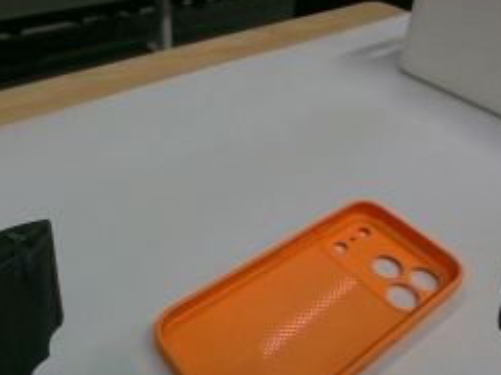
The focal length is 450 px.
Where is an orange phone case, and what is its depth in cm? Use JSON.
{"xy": [272, 336], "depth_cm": 21.1}
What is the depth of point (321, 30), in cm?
54.8
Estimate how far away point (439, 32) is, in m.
0.389
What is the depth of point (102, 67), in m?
0.455
